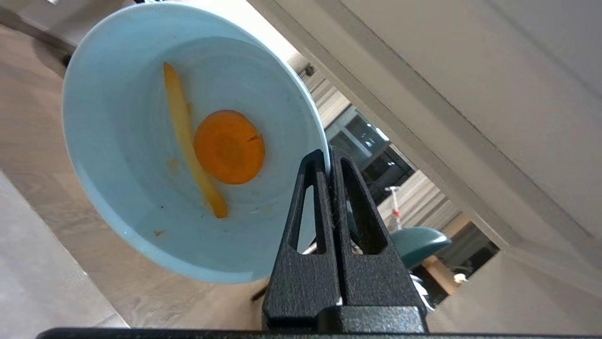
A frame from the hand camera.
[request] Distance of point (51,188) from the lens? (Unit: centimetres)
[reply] ~102.2 cm
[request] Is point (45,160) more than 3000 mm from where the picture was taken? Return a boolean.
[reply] false
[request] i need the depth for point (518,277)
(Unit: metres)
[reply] ~0.539 m
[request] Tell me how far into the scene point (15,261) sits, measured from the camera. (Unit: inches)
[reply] ~29.1 in
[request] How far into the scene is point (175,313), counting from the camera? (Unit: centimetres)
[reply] ~103.9 cm
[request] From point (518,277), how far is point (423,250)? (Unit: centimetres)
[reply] ~86.6 cm
